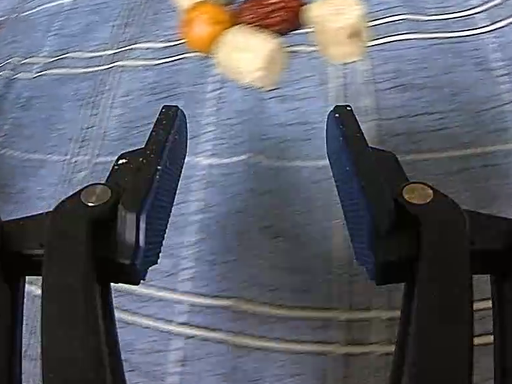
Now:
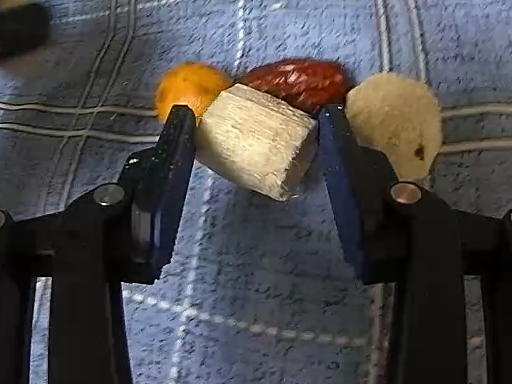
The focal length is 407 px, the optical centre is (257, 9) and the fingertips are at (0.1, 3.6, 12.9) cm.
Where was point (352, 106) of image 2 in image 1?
[309, 13]
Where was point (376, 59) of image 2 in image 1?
out of view
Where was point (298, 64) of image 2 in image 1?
out of view
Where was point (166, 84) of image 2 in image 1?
[187, 17]
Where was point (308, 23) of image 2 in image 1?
out of view
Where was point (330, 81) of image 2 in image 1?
[295, 2]
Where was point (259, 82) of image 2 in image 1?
[246, 6]
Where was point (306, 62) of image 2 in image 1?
out of view
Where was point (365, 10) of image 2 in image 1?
out of view
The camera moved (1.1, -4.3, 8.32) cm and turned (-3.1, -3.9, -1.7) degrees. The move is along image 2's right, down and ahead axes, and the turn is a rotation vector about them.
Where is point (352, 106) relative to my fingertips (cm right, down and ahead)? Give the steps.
Same point in image 1: (309, 13)
Lens distortion: small
With the camera's turn undone = (309, 13) rotated by (3.1, 3.9, 1.7) degrees = (338, -7)
Disparity in y = -7 - 106 = -113 px
Pixels from centre = -7 - 9 = -16 px
Depth = (focal length * move down - pixels from centre * move ahead) / disparity = (407 * (-4.3) - (-16) * 8.32) / (-113) = (-1750.1 - (-133.12)) / (-113) = -1616.98 / (-113) = 14.3 cm
Right of the camera: about 3.5 cm
Down from the camera: about 3.6 cm
Offset = (right, down, depth) - fingertips = (3.5, 3.6, 14.3) - (0.1, 3.6, 12.9) = (3.4, 0.0, 1.4) cm
Would closing now pinch that exact spot? maybe
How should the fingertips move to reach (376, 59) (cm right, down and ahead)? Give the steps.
Same point in image 1: out of view, so can't triangulate
Depth: about 17.1 cm
Right of the camera: about 5.2 cm
Down from the camera: about 2.2 cm
Offset = (right, down, depth) - fingertips = (5.2, 2.2, 17.1) - (0.1, 3.6, 12.9) = (5.1, -1.4, 4.2) cm
Would closing now pinch that exact spot? no
